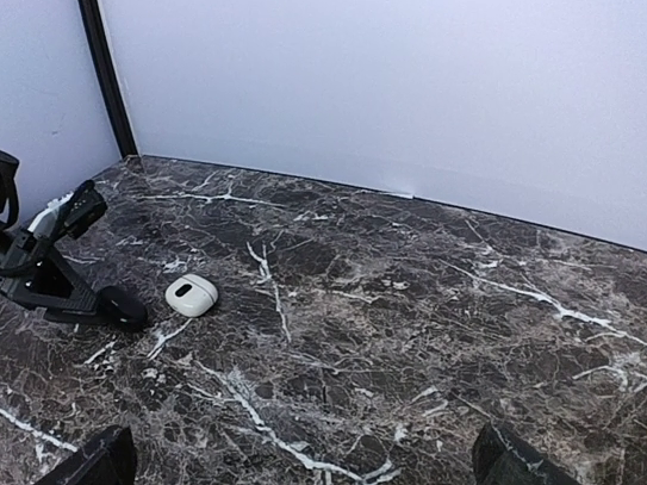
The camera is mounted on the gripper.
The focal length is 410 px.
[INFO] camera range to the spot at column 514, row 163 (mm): 479
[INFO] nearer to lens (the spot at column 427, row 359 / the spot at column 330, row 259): spot at column 427, row 359
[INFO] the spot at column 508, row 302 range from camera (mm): 374
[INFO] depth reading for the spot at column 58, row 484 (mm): 59
